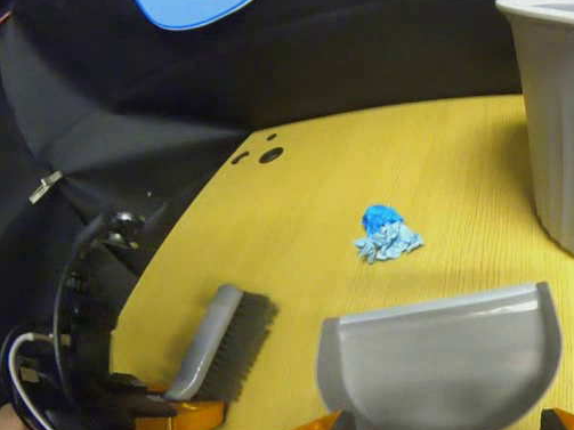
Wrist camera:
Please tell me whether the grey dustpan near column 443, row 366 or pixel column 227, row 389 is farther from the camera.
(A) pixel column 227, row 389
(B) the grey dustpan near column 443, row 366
(A) pixel column 227, row 389

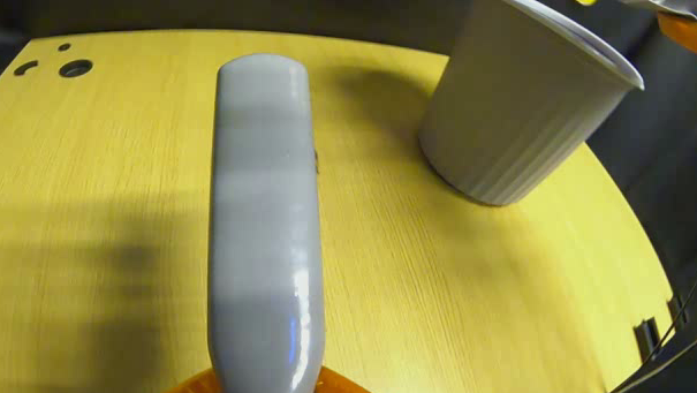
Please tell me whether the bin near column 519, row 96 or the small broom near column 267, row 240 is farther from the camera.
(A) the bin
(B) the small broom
(A) the bin

